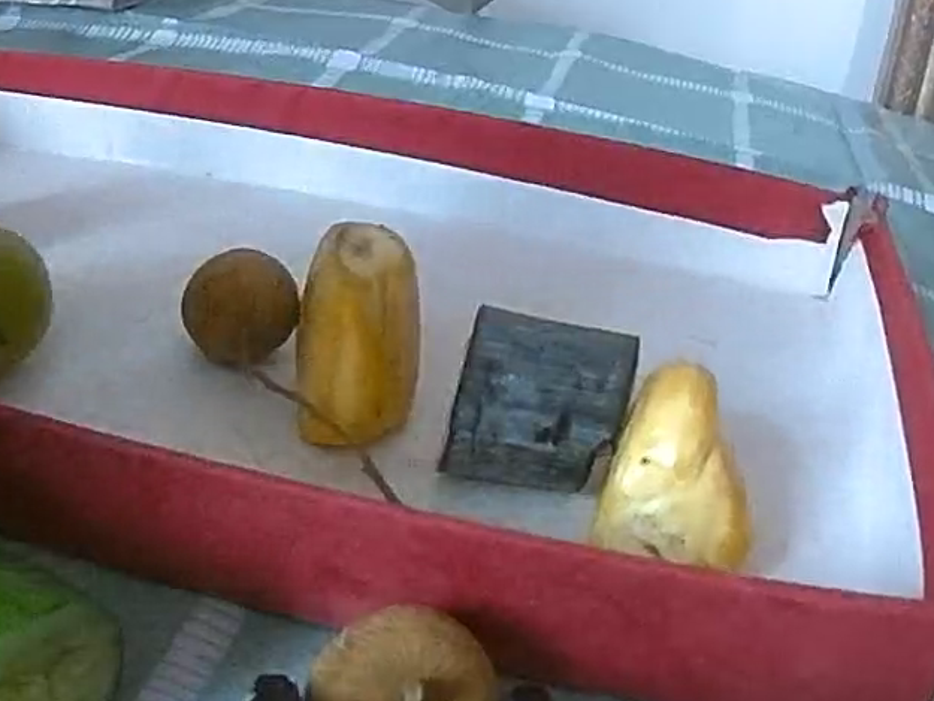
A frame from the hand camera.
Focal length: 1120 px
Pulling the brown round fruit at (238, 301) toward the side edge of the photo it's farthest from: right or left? right
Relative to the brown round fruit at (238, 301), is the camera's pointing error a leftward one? no
